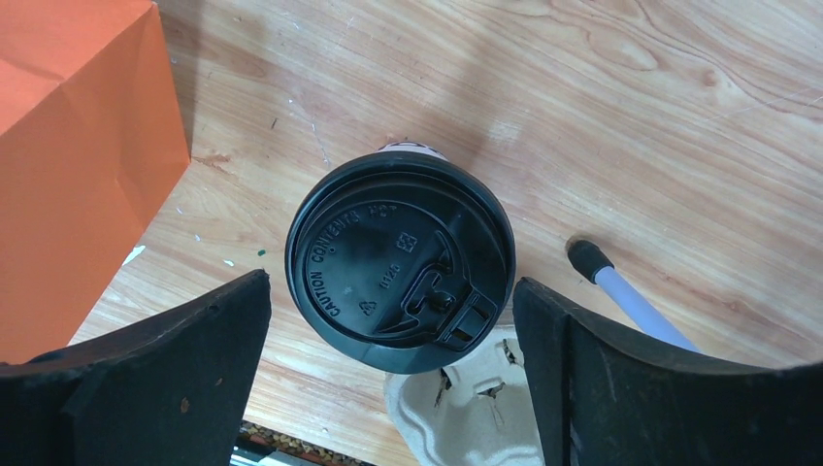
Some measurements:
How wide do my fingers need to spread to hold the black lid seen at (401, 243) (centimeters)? 8.4 centimeters
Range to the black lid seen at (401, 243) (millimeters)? 149 millimeters
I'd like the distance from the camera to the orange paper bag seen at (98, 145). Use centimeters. 17.2 centimeters
